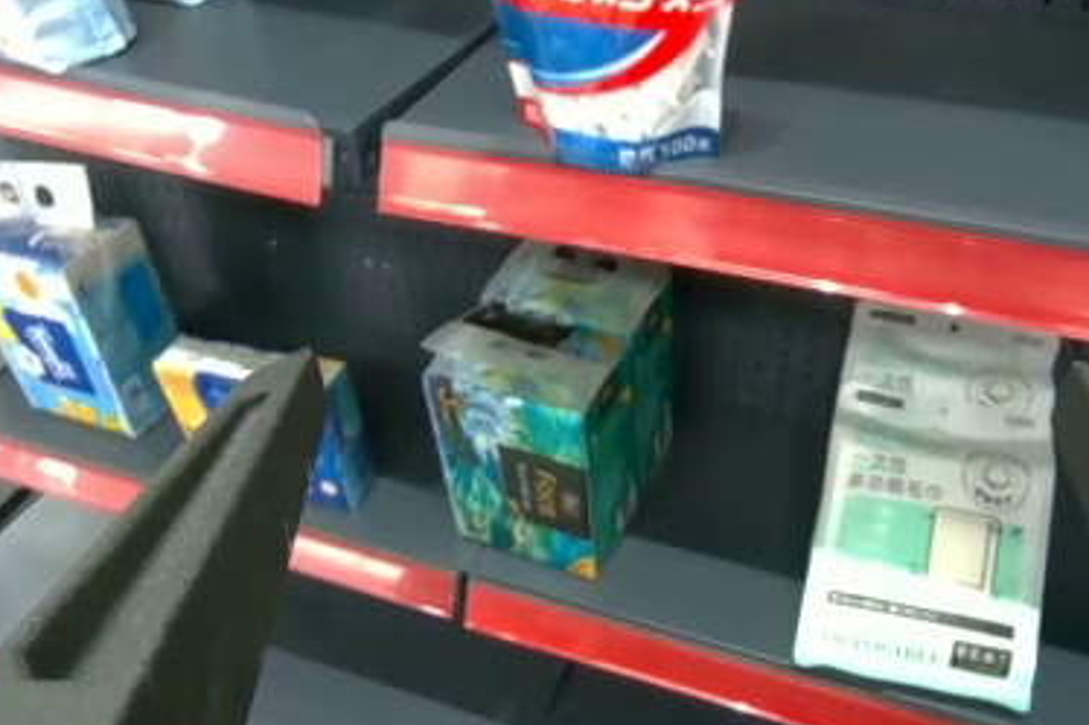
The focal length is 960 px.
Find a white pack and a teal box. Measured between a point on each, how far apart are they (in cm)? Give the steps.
White pack: pixel (927, 566), depth: about 70.1 cm
Teal box: pixel (59, 283), depth: about 76.7 cm
Offset across the image: about 71.6 cm
Depth offset = 76.7 - 70.1 = 6.6 cm
Total distance = sqrt(offset across the image^2 + depth offset^2) = sqrt(71.6^2 + 6.6^2) = 71.9 cm
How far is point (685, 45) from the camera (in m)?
0.452
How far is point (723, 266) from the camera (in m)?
0.483
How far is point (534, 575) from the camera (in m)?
0.760
